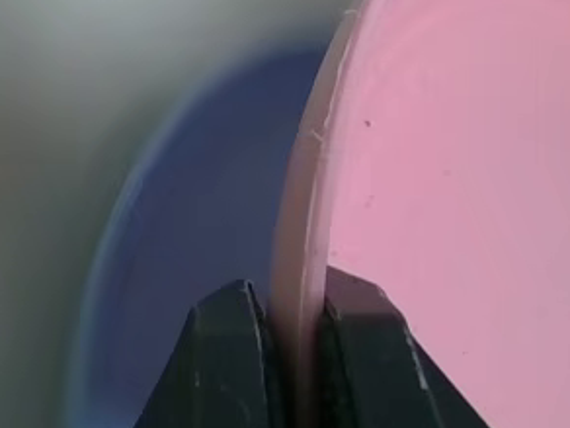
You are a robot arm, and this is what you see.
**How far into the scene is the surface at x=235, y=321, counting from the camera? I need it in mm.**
77 mm

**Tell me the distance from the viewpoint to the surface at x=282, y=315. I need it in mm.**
82 mm

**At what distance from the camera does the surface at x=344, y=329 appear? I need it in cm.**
7.6 cm

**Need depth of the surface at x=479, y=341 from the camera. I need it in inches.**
5.5 in

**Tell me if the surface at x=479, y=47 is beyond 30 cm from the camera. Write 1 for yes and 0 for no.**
0

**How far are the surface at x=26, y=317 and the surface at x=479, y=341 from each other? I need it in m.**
0.087 m

